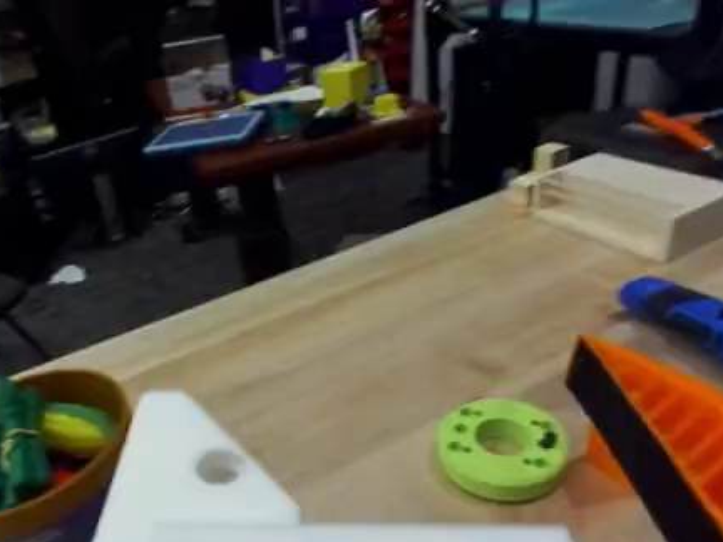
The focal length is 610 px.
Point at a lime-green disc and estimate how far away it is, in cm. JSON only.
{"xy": [502, 440], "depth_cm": 45.3}
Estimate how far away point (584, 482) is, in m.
0.415
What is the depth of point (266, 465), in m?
0.472
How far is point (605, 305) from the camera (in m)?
0.589
